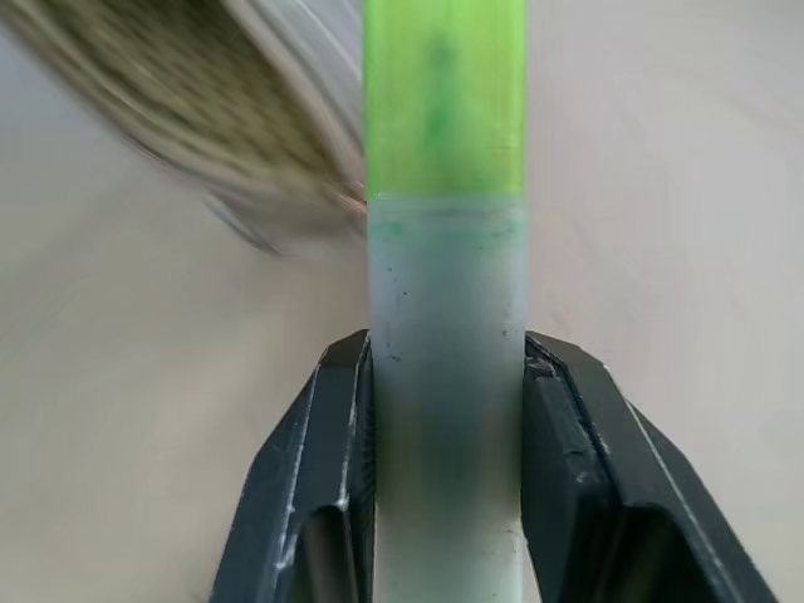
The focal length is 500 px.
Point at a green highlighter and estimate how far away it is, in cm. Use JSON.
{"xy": [442, 189], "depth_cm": 7.1}
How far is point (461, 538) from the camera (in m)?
0.079
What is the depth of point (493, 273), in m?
0.074
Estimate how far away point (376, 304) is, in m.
0.079
